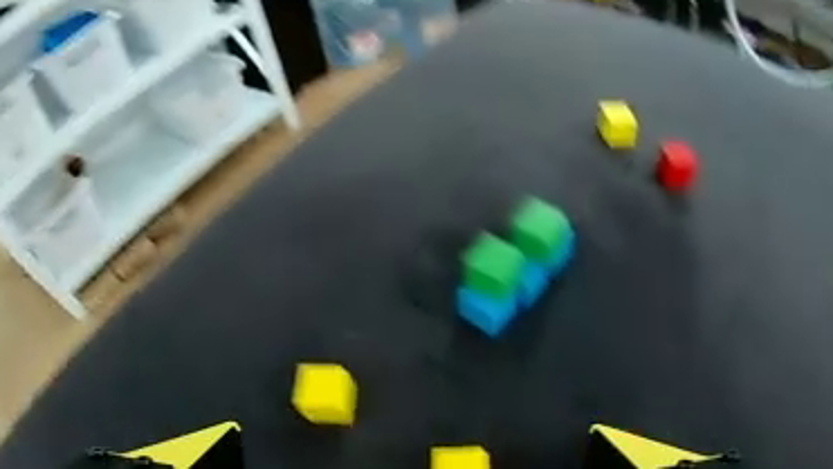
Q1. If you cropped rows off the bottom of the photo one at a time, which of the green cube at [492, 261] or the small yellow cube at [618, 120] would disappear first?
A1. the green cube

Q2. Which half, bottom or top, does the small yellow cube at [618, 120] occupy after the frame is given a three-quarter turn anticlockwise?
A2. bottom

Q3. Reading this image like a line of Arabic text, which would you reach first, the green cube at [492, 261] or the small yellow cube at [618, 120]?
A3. the small yellow cube

